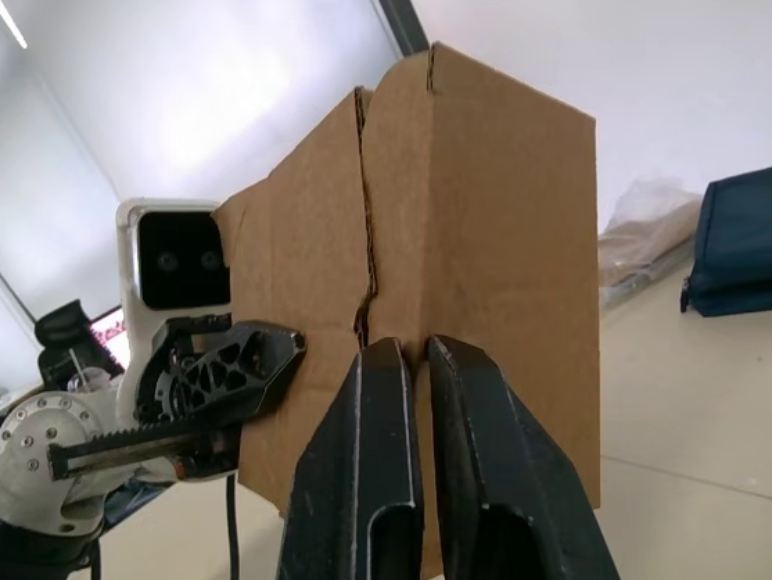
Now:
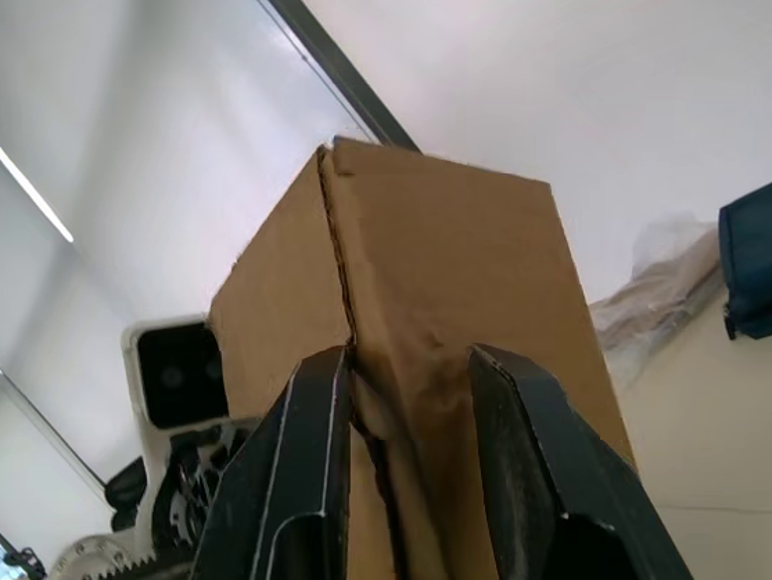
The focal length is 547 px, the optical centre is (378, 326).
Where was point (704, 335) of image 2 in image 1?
[659, 302]
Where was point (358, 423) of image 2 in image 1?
moved
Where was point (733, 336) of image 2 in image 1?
[684, 309]
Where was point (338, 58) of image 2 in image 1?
out of view
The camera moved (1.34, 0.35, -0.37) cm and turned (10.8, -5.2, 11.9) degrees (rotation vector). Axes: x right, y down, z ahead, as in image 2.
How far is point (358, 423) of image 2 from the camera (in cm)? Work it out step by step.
In image 1: it moved, so can't triangulate
Depth ≈ 10.5 cm
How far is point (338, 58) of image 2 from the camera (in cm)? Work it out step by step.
In image 1: out of view, so can't triangulate
Depth ≈ 105.9 cm
